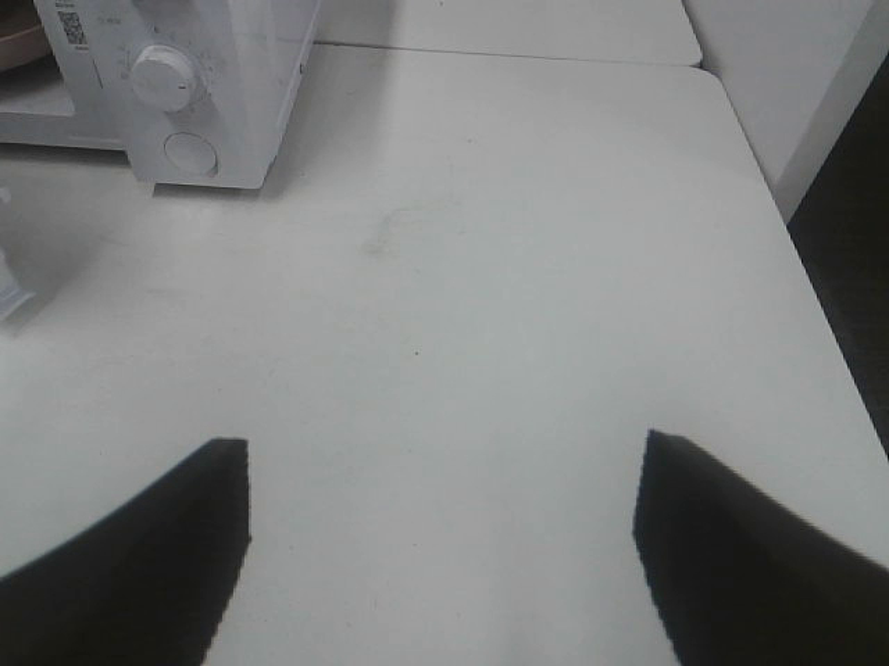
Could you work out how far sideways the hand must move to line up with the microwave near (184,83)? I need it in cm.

Maybe 15.4 centimeters left.

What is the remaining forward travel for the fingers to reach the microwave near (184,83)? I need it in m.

Roughly 0.356 meters.

